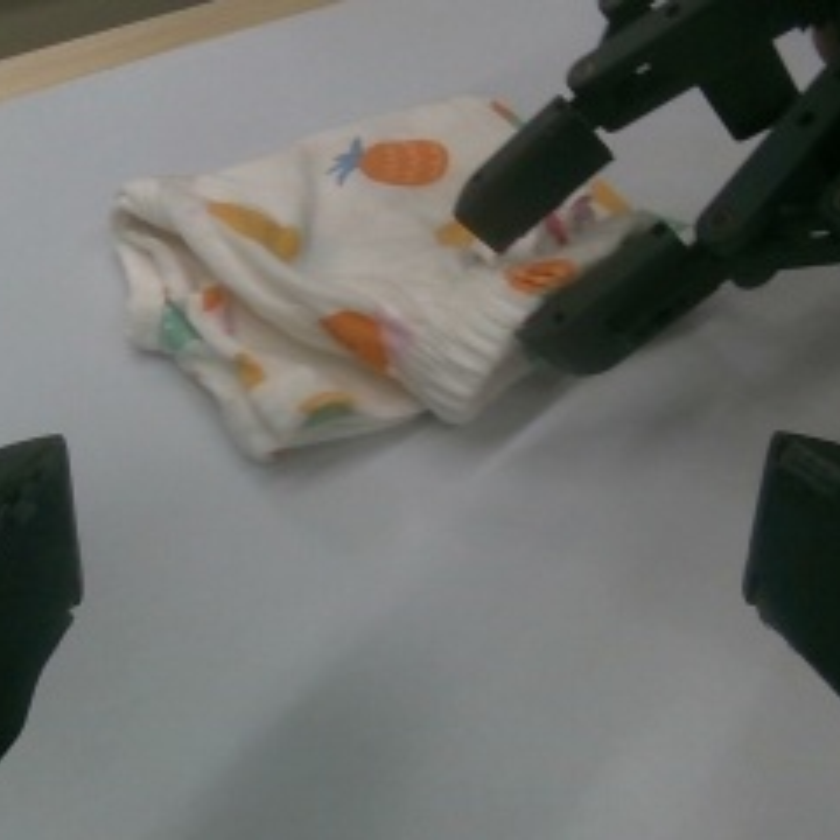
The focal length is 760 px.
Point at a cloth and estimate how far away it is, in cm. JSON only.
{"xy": [330, 306], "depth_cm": 18.8}
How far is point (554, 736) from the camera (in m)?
0.143
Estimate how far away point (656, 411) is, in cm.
20.2
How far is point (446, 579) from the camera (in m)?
0.167
